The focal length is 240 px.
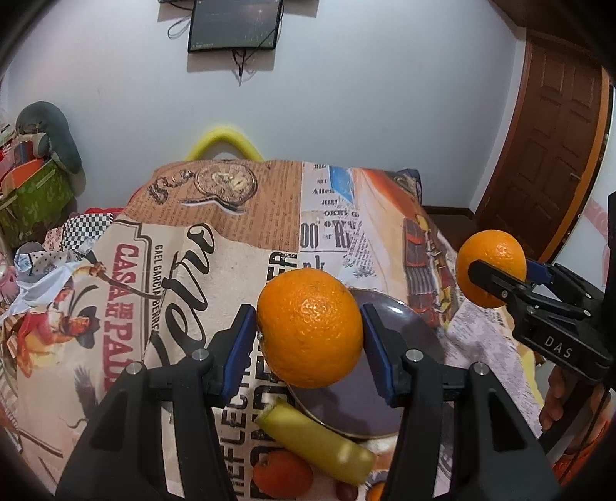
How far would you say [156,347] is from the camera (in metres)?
0.19

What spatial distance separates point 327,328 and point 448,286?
1.132 feet

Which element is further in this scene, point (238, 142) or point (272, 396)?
point (238, 142)

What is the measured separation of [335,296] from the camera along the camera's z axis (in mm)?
106

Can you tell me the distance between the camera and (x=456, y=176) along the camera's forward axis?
5.260 ft

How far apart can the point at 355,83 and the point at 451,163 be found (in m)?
1.00

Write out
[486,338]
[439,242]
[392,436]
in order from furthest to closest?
[439,242] > [486,338] > [392,436]

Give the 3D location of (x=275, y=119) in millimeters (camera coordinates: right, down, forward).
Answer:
(-168, -649, 1063)

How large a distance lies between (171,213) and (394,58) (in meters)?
1.34

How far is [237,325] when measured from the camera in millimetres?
97

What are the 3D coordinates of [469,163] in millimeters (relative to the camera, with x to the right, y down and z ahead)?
(1322, -701, 1533)

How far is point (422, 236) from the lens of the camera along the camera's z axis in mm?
435

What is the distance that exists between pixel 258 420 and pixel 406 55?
1.56 meters

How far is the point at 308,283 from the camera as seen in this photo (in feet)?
0.36

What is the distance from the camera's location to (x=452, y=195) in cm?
173.3

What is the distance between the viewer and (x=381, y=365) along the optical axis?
0.08 m

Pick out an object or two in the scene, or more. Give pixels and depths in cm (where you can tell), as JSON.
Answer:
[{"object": "newspaper-print cloth", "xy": [200, 262], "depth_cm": 28.9}, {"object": "yellow banana", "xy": [314, 442], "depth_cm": 14.0}, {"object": "dark round plate", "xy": [359, 404], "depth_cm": 19.6}, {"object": "wooden door", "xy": [558, 153]}, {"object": "smaller red-orange fruit", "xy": [283, 476]}, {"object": "orange", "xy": [310, 328], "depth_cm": 9.4}]

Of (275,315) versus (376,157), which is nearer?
(275,315)
